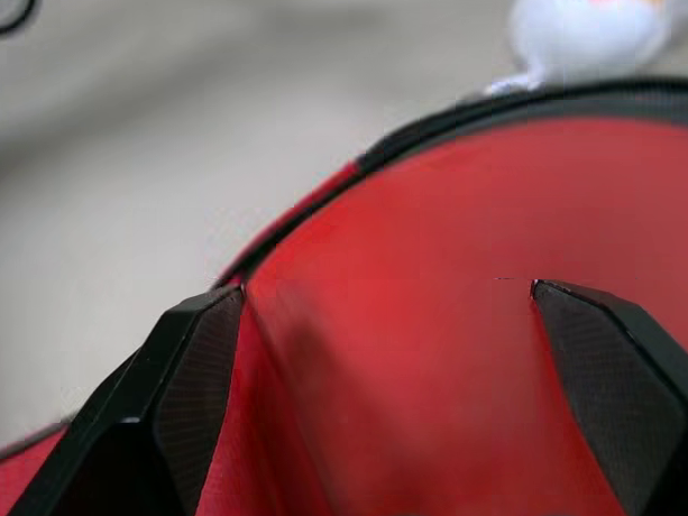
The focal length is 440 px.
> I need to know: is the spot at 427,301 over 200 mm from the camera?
no
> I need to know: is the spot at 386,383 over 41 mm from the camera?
yes
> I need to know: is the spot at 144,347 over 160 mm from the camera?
no
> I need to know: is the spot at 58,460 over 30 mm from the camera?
yes
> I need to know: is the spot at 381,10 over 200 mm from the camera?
yes
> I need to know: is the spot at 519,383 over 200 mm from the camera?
no
